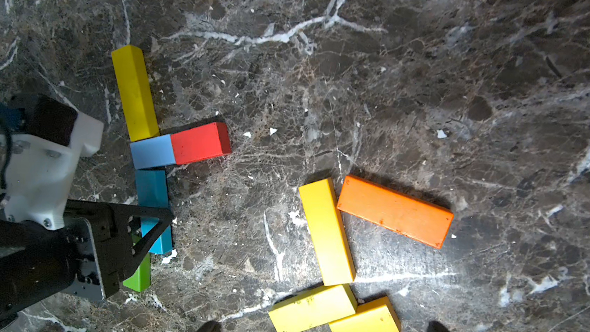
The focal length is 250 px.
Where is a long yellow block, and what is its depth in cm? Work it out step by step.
Location: (317, 194)
Edge pixels: (314, 182), (341, 284)
Size in pixels = √((341 - 314)² + (284 - 182)²) = 106 px
True size ≈ 8.8 cm
Depth = focal length · true size / size in pixels = 250 · 8.8 / 106 = 20.8 cm
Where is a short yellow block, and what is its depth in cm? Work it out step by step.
Location: (322, 305)
Edge pixels: (307, 291), (318, 325)
Size in pixels = √((318 - 307)² + (325 - 291)²) = 36 px
True size ≈ 3.2 cm
Depth = focal length · true size / size in pixels = 250 · 3.2 / 36 = 22.2 cm
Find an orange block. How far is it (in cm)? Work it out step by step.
Location: (408, 215)
Edge pixels: (342, 189), (447, 231)
Size in pixels = √((447 - 342)² + (231 - 189)²) = 113 px
True size ≈ 8.7 cm
Depth = focal length · true size / size in pixels = 250 · 8.7 / 113 = 19.2 cm
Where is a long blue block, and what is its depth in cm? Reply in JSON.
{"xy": [153, 151], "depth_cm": 26.4}
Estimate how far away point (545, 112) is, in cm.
17.3
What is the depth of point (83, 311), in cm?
37.0
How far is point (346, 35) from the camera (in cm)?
20.4
